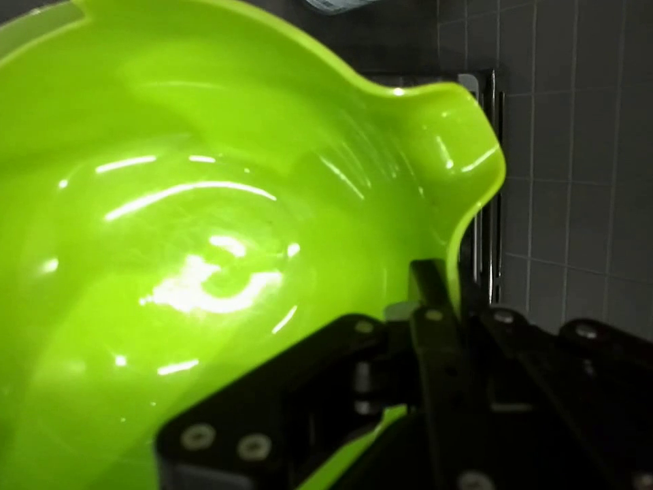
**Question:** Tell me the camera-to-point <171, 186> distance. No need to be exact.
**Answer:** 9 inches.

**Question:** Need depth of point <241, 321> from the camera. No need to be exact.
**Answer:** 9 inches.

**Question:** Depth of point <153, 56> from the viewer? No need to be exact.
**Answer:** 7 inches.

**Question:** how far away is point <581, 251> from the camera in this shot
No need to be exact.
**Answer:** 21 inches.

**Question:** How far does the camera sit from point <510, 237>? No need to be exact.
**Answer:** 24 inches.

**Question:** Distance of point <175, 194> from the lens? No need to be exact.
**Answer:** 9 inches.

